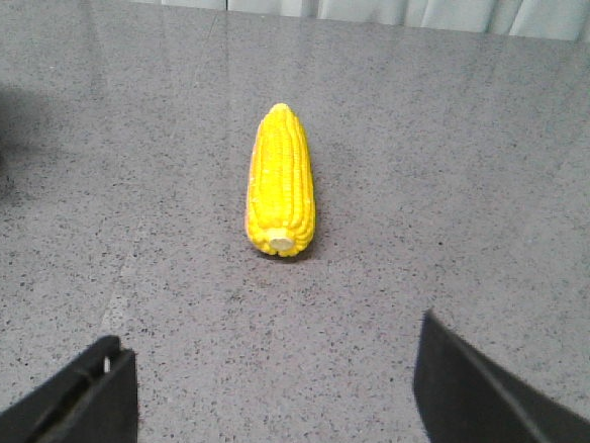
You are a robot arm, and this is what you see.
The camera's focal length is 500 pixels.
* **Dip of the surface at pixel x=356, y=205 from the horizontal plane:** 0°
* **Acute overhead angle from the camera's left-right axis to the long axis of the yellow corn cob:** 88°
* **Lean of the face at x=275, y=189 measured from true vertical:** 82°
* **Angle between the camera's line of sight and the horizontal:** 44°
